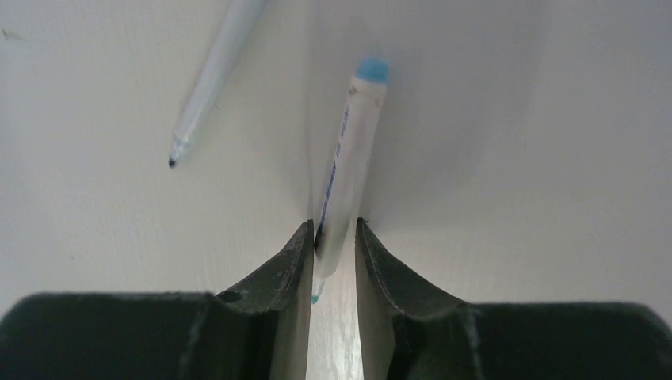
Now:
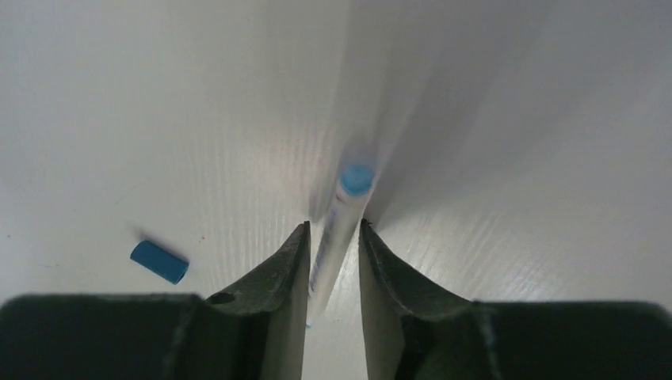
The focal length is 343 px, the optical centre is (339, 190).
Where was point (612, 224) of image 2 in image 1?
out of view
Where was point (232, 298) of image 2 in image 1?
on the gripper
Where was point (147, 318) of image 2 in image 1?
on the gripper
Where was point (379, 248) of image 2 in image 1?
on the gripper
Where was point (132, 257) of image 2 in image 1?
out of view
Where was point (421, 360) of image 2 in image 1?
on the gripper
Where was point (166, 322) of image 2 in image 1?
on the gripper
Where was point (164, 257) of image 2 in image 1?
out of view
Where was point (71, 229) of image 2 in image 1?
out of view
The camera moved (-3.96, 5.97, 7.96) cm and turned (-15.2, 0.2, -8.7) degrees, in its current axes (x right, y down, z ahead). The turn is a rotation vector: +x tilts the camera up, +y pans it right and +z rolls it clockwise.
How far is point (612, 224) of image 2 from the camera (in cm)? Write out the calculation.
In image 1: out of view, so can't triangulate
Depth ≈ 11.9 cm
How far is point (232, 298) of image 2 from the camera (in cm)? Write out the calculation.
In image 1: it moves with the camera, so can't triangulate
Depth ≈ 7.2 cm
